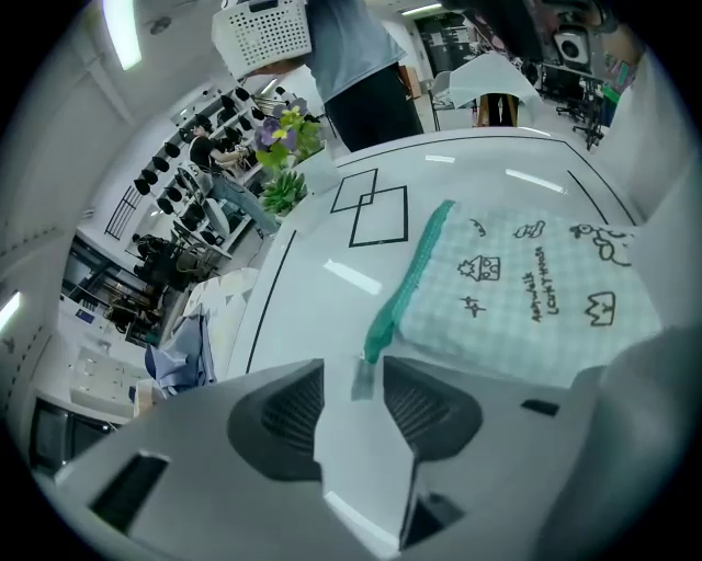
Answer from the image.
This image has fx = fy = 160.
The 3D distance between the spot at pixel (241, 263) and the spot at pixel (354, 411) comes to 250.1 cm.
The spot at pixel (285, 196) lies at a distance from the spot at pixel (346, 307) of about 17.2 cm.
From the viewpoint of this photo, the spot at pixel (354, 411) is 11.5 cm away.
The segment joining the spot at pixel (280, 289) and the spot at pixel (410, 179) has a length of 24.2 cm.
Looking at the spot at pixel (416, 190) and the spot at pixel (241, 263), the one further back is the spot at pixel (241, 263).
The distance from the camera to the spot at pixel (346, 307) comes out to 16.3 cm.
The spot at pixel (280, 289) sits 21.6 cm from the camera.
